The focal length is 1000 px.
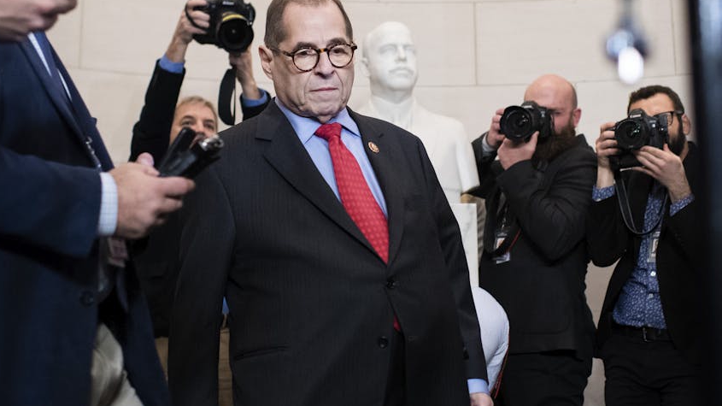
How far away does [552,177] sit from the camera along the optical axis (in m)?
4.20

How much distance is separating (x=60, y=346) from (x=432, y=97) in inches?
197

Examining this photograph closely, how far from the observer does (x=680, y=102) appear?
14.3ft

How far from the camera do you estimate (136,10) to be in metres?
5.96

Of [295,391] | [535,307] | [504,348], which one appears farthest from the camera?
[535,307]

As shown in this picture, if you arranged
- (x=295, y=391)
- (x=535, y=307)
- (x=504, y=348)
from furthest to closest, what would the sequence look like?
(x=535, y=307), (x=504, y=348), (x=295, y=391)

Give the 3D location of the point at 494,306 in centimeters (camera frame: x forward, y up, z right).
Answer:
(330, -34, 44)

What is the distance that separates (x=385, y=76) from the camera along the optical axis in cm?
467

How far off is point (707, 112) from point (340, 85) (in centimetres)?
190

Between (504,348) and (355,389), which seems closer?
(355,389)

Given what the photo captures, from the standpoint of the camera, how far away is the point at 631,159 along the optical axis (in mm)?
3878

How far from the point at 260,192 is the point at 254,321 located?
309 millimetres

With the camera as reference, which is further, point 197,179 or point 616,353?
point 616,353

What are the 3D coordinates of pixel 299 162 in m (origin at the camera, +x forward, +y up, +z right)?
(2.43, 0.10, -0.15)

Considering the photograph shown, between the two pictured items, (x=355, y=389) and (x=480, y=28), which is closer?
(x=355, y=389)

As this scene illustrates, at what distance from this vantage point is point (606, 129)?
3944mm

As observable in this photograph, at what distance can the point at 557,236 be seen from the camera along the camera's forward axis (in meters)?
3.97

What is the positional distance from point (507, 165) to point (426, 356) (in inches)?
77.9

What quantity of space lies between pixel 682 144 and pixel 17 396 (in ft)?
10.1

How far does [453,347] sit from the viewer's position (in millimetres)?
2421

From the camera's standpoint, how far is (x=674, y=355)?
3.68 meters

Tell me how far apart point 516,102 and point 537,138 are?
2.18m

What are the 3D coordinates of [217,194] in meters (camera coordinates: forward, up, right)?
(2.39, 0.02, -0.34)
